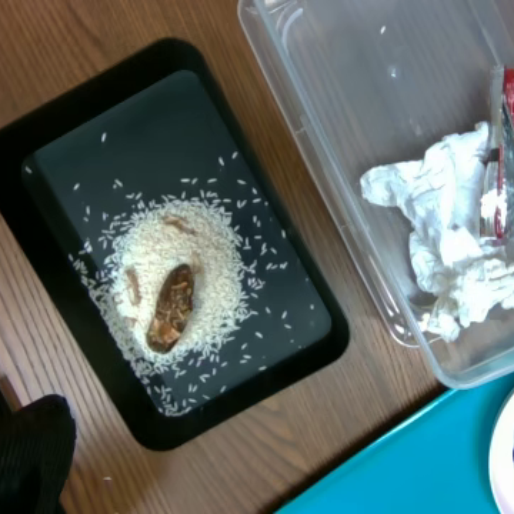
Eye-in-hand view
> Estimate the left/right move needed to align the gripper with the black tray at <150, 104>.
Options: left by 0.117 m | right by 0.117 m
left by 0.117 m
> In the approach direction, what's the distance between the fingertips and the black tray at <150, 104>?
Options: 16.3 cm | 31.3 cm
31.3 cm
